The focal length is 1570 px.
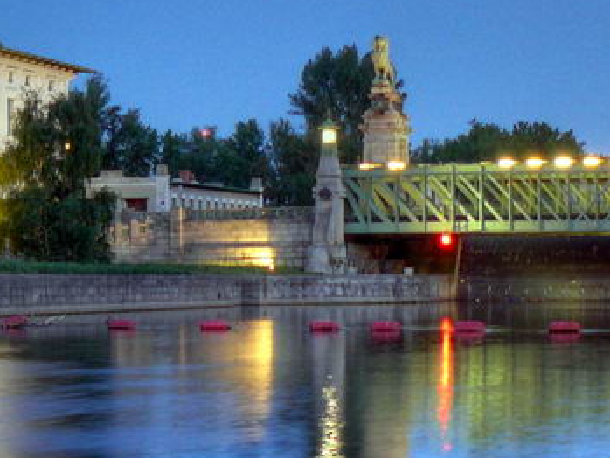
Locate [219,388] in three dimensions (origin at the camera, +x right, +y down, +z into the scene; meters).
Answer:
(-1.54, 2.87, 28.13)

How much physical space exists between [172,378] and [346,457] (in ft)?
43.1

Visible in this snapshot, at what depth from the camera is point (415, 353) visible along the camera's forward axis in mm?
39955

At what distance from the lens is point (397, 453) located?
1836 cm

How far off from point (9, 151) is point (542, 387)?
54.9 m

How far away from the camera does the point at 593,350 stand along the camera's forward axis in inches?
1620

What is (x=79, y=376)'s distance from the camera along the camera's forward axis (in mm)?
30985

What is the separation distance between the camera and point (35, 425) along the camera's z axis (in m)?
21.4

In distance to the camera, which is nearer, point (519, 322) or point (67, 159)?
point (519, 322)

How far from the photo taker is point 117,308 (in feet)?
241

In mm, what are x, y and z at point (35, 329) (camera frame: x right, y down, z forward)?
(-9218, 3441, 53783)

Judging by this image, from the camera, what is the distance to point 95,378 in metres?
30.5

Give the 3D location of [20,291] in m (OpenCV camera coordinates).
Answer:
(-11.89, 2.59, 65.62)

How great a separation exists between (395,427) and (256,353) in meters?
19.1

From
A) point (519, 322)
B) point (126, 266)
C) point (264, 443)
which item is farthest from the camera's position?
point (126, 266)

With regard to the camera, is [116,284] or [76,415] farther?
[116,284]

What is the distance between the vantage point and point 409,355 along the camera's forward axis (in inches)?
1541

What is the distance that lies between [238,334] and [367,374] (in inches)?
802

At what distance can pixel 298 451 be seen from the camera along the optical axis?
18538mm

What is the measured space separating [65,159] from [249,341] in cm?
3473

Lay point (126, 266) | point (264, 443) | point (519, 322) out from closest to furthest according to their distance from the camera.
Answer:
point (264, 443)
point (519, 322)
point (126, 266)

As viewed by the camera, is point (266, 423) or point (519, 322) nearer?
point (266, 423)

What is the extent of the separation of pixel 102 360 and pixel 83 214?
143 feet
